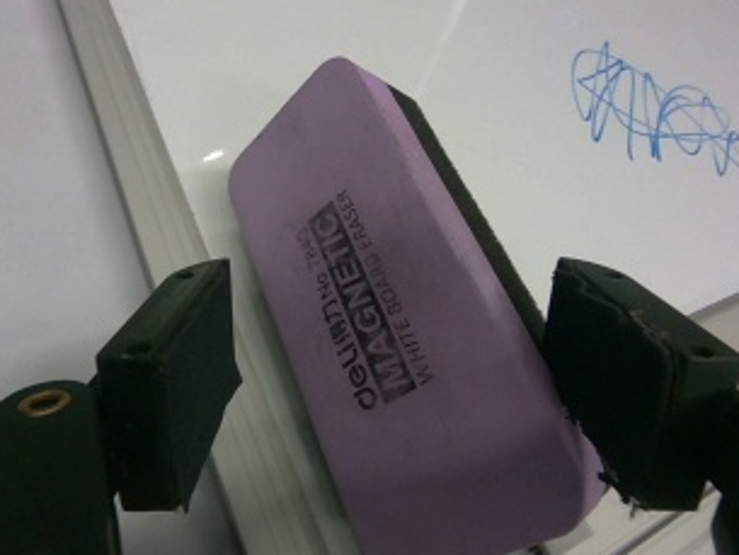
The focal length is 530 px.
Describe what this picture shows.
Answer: A purple magnetic whiteboard eraser sits between two black gripper fingers over a whiteboard with a blue scribble at the upper right and a pale frame along its edge.
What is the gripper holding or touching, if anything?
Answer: The gripper's black fingers are on either side of a purple whiteboard eraser and appear to be gripping it.
Tell me the distance from the viewpoint to the surface at 262,471.
Answer: The camera is separated from the surface at 262,471 by 123 mm.
Relative to the camera, is the surface at 713,30 nearer than the surface at 539,449?
Answer: no
Distance from camera to the purple eraser near 410,352: does it exceed 40 mm?
Answer: yes
Can you tell if the surface at 497,527 is more than 70 mm away from the camera?
Answer: yes
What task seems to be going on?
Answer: The gripper seems to be picking up or using an eraser to wipe blue scribbles off a whiteboard.
